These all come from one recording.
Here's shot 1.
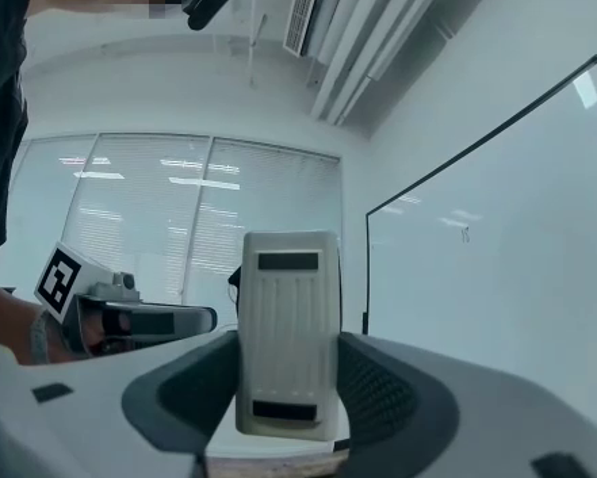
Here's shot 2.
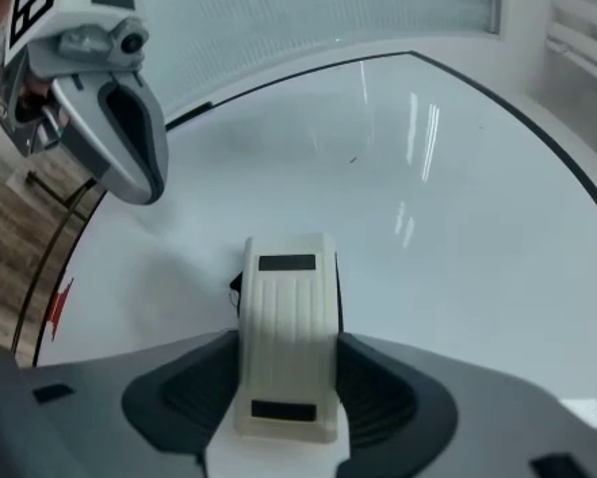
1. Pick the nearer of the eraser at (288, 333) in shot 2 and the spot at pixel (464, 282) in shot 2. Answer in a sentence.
In the comparison between the eraser at (288, 333) in shot 2 and the spot at pixel (464, 282) in shot 2, the closer to the camera is the eraser at (288, 333) in shot 2.
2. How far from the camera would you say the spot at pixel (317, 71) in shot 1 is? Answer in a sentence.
Seen from the camera, the spot at pixel (317, 71) in shot 1 lies at a depth of 69.9 inches.
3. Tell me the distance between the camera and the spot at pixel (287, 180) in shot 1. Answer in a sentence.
The distance from the camera to the spot at pixel (287, 180) in shot 1 is 63.5 inches.
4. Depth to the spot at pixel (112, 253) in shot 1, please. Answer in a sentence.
From the lens, the spot at pixel (112, 253) in shot 1 is about 48.3 inches away.
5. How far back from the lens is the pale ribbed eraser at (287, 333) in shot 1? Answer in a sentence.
The depth of the pale ribbed eraser at (287, 333) in shot 1 is 3.6 inches.
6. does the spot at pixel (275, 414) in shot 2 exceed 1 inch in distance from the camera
yes
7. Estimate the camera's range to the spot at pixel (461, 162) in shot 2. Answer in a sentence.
The image puts the spot at pixel (461, 162) in shot 2 at a depth of 6.8 inches.
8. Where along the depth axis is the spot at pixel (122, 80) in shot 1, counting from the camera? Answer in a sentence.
From the lens, the spot at pixel (122, 80) in shot 1 is about 56.3 inches away.
